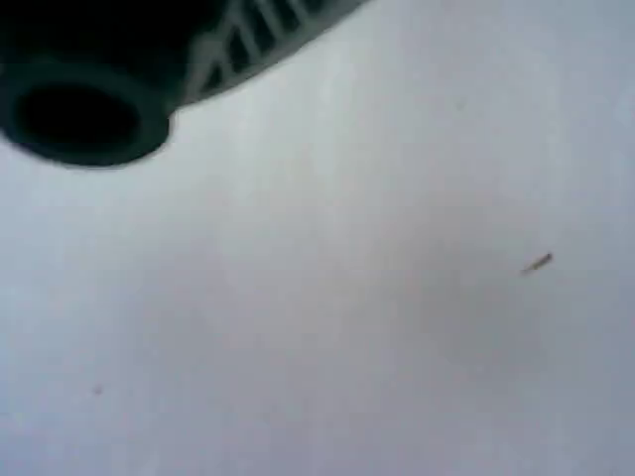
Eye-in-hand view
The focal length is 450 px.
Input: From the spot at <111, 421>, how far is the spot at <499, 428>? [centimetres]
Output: 17.9 centimetres.
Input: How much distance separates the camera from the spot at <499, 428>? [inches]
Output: 7.9 inches.
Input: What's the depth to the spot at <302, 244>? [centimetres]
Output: 20.0 centimetres.
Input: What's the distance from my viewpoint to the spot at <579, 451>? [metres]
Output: 0.201 metres.
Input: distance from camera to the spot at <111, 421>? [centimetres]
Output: 21.2 centimetres.
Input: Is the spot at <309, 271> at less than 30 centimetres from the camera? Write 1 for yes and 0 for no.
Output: 1
